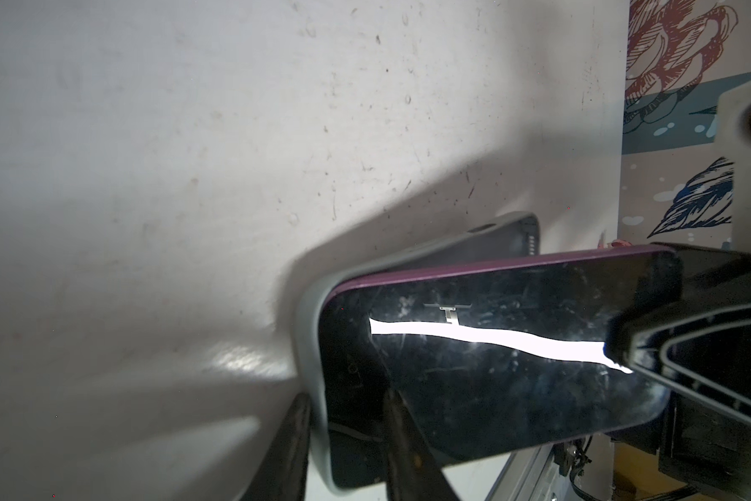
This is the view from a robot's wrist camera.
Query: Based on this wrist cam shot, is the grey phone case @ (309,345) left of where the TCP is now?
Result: yes
